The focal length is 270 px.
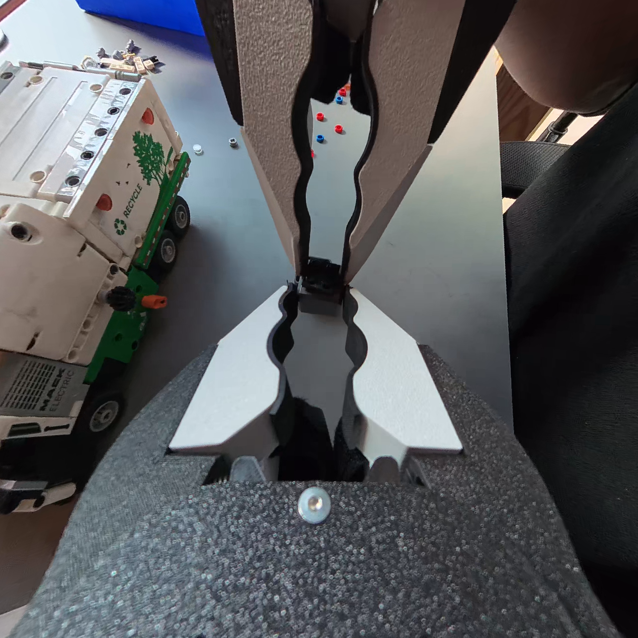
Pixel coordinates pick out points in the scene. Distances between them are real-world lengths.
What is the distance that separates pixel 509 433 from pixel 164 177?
0.226 meters

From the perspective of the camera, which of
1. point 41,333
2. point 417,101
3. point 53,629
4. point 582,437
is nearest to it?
point 53,629

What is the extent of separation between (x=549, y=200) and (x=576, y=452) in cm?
18.2

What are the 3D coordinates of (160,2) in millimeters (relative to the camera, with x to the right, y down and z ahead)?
(-177, -354, 299)

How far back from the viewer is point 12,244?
0.341ft

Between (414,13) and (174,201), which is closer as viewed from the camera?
(414,13)

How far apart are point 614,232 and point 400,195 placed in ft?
0.474

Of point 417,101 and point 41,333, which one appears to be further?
point 41,333

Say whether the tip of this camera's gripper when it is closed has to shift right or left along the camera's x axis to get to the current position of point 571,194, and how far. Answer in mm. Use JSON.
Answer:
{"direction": "right", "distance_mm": 181}

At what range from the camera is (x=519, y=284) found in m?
0.212

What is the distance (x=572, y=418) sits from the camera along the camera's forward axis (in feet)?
0.493

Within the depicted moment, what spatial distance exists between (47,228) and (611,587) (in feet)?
0.978

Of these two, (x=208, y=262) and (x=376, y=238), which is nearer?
(x=376, y=238)

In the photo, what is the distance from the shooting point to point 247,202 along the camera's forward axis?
237mm

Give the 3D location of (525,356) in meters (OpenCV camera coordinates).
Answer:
(0.146, 0.027, 0.189)

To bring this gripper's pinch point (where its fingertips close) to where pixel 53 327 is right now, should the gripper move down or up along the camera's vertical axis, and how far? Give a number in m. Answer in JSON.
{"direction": "down", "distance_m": 0.018}

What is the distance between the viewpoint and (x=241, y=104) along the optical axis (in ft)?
0.306

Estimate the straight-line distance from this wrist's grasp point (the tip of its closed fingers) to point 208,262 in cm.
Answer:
11.2

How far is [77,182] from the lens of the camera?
0.122m

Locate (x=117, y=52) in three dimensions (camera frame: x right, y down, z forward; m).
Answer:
(-0.219, -0.289, 0.291)

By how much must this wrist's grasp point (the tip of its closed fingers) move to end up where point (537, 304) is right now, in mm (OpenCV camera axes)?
(155, 4, 37)

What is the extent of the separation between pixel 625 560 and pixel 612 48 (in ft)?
1.033

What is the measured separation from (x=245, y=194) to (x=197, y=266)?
0.266 ft

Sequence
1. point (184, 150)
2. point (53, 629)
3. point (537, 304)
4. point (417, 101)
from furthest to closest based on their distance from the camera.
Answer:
point (184, 150)
point (537, 304)
point (417, 101)
point (53, 629)

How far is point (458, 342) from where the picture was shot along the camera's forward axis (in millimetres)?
201

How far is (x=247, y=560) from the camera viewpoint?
0.043 meters

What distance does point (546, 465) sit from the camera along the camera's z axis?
158 mm
